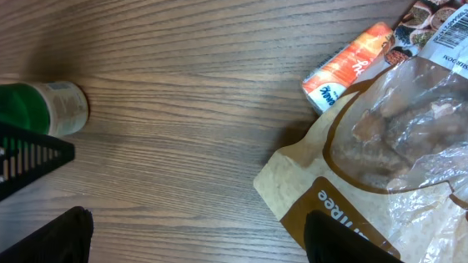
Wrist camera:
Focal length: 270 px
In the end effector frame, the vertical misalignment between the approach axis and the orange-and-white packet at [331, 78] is 1.2 centimeters up.
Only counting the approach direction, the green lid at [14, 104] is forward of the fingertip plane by 16.5 centimeters.
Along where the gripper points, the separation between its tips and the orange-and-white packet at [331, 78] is 14.5 centimeters.
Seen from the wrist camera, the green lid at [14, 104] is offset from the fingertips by 18.0 centimeters to the left.
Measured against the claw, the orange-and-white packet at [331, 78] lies right.
